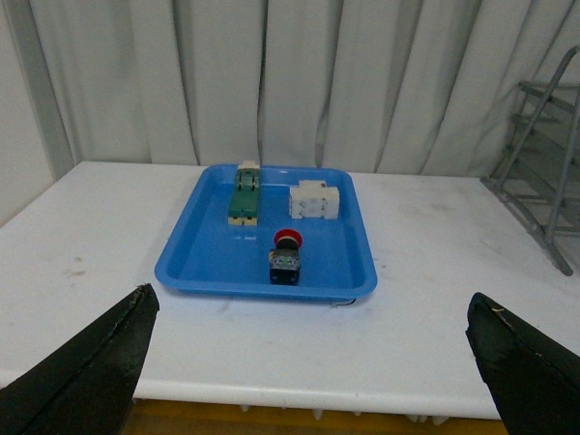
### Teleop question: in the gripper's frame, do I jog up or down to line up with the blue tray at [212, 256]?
down

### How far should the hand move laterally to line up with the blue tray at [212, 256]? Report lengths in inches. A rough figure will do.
left 4 inches

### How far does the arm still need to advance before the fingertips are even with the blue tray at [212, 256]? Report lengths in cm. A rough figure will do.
approximately 35 centimetres

